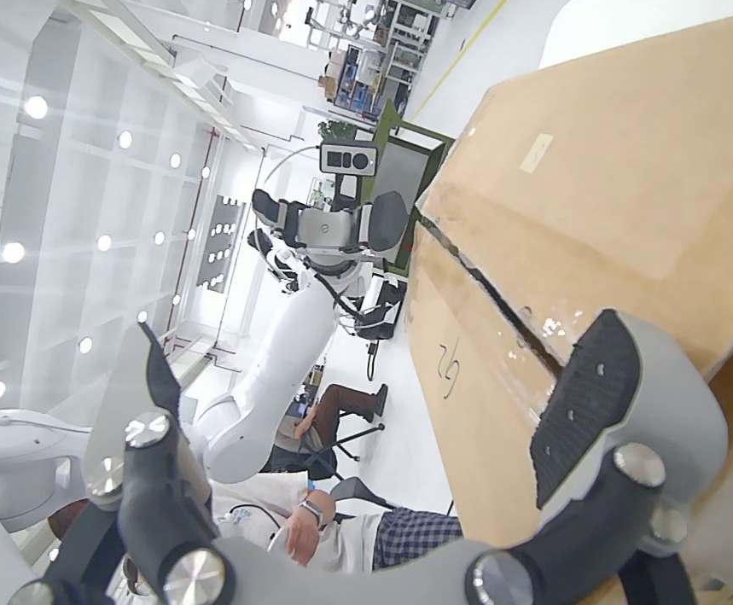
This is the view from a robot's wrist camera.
Q: Depth to point (471,205), please.
(A) 2 feet
(B) 1 foot
A: (B) 1 foot
Q: depth of point (407,404)
(A) 9 feet
(B) 14 feet
A: (A) 9 feet
Q: How far does point (471,205) sit from point (202,279)?
(A) 23 feet
(B) 35 feet
A: (A) 23 feet
Q: Let me know the depth of point (128,125).
(A) 139 feet
(B) 70 feet
(C) 18 feet
(D) 35 feet
A: (C) 18 feet
Q: Find the distance between point (407,404) and point (314,597).
(A) 9 feet
(B) 6 feet
A: (A) 9 feet
Q: the depth at point (187,333)?
(A) 6 feet
(B) 12 feet
(C) 22 feet
(D) 43 feet
A: (C) 22 feet
Q: How far does point (202,279) lie from the point of view of this shot?
(A) 40 feet
(B) 7 feet
(C) 22 feet
(D) 12 feet
A: (C) 22 feet
